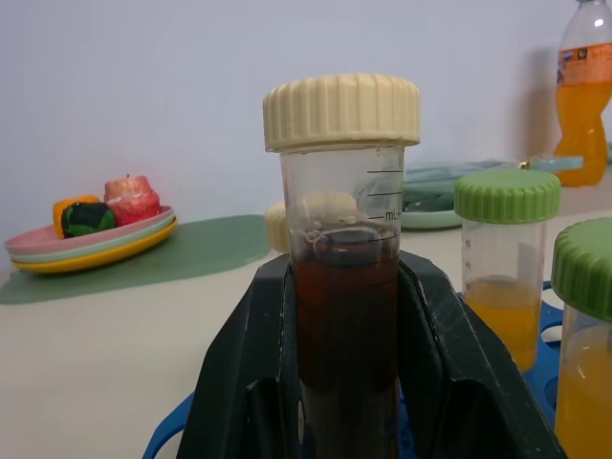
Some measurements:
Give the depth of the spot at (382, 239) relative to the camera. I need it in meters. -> 0.076 m
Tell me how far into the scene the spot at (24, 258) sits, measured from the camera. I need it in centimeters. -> 40.5 cm
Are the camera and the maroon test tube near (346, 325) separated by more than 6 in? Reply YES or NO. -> NO
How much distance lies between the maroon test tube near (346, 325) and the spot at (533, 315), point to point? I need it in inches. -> 3.7 in
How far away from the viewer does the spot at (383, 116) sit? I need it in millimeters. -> 70 mm
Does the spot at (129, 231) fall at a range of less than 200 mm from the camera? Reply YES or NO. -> NO
